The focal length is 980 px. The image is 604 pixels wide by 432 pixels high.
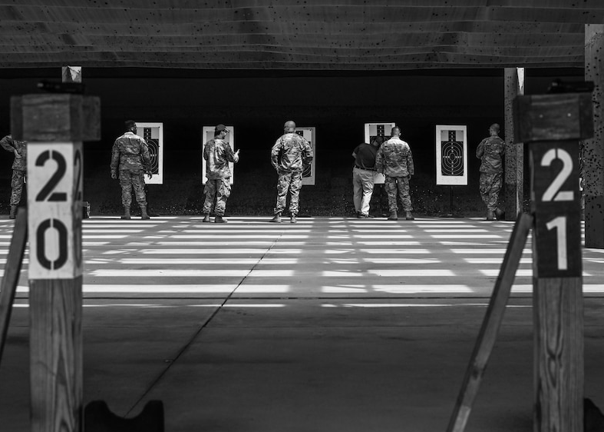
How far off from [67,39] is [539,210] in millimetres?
7879

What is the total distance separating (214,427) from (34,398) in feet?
3.72

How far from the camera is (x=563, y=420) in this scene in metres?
3.31

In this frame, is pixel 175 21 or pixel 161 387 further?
pixel 175 21

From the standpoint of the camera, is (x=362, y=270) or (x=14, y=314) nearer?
(x=14, y=314)

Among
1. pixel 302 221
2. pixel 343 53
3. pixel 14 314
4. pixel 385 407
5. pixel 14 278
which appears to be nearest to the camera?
pixel 14 278

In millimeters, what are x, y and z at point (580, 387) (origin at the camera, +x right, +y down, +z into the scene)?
(951, 583, 3329)

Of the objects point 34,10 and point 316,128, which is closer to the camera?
point 34,10

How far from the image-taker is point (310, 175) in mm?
24175

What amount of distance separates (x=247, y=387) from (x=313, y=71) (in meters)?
17.2

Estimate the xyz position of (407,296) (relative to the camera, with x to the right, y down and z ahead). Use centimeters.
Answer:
(96, 73, 888)

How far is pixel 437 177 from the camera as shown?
23.9 meters

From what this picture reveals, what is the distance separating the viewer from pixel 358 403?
15.6ft

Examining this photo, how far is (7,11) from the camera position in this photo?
8342 mm

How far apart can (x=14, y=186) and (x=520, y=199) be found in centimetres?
1091

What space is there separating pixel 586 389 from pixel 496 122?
64.3ft

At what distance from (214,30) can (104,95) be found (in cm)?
1465

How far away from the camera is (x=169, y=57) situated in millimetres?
11660

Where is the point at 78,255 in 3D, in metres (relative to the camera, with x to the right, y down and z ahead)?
(-0.77, 0.14, 3.38)

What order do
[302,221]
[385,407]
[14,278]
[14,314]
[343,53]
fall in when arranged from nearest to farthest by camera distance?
1. [14,278]
2. [385,407]
3. [14,314]
4. [343,53]
5. [302,221]

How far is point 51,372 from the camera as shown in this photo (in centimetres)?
332

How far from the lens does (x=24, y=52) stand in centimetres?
1113

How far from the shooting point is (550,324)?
3336mm
